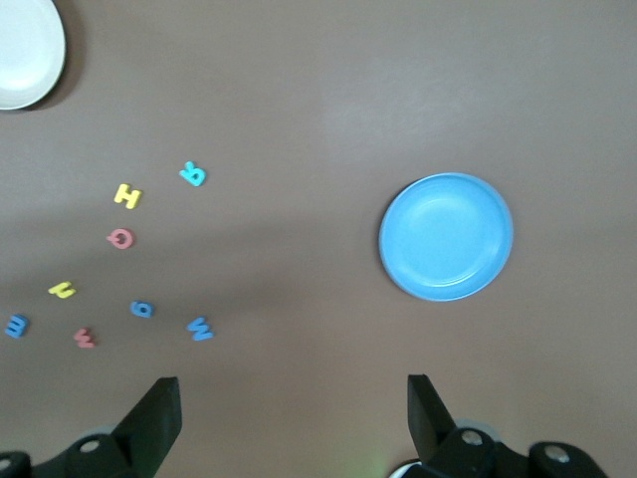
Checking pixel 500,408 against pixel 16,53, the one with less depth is pixel 16,53.
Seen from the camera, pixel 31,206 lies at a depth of 61.1 centimetres.
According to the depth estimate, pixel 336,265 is 61.8 centimetres from the camera.
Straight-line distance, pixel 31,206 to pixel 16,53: 22.6 centimetres.
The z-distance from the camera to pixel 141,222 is 61.2 centimetres.
